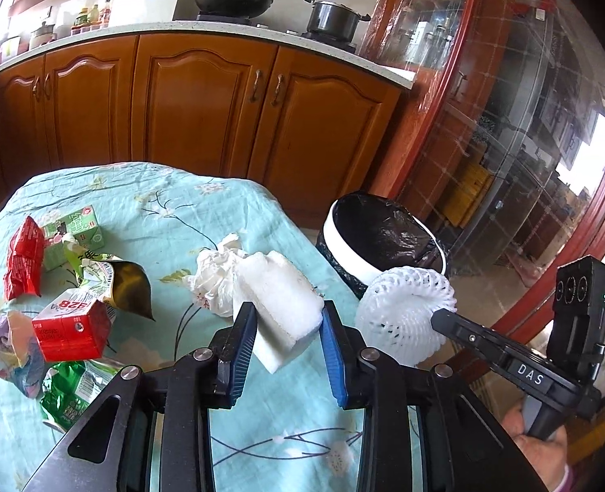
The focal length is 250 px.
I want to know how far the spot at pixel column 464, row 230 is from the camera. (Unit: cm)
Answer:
Approximately 112 centimetres.
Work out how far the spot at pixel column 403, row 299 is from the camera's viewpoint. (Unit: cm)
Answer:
Approximately 17 centimetres.
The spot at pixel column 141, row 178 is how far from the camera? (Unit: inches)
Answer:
Approximately 17 inches.
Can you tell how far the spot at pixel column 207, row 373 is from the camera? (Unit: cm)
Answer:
Approximately 7 centimetres.
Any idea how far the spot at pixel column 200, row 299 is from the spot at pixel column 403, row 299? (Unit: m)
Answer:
Approximately 0.17 metres.
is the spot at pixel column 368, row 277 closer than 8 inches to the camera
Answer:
No.
